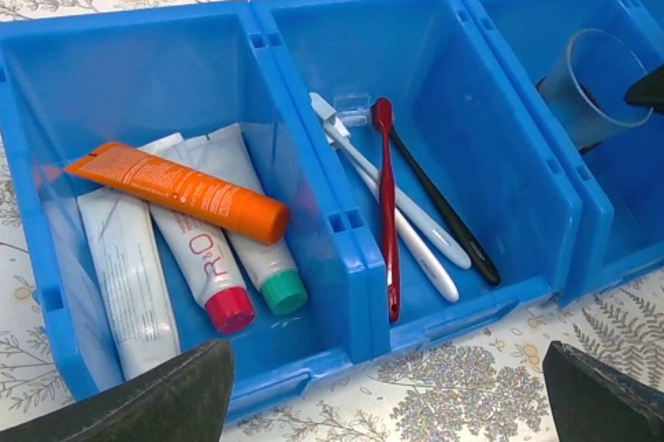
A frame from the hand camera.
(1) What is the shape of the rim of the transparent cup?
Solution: The rim of the transparent cup is round.
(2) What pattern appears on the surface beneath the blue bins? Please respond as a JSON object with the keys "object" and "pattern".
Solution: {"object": "surface beneath the blue bins", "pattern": "botanical print of leaves and flowers"}
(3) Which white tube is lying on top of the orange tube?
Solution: No white tube is lying on top of the orange tube; rather, the orange tube rests on top of the white tubes.
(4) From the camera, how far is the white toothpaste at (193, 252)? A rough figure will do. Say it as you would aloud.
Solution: fourteen inches
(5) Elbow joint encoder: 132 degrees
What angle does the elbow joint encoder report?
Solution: 132 degrees
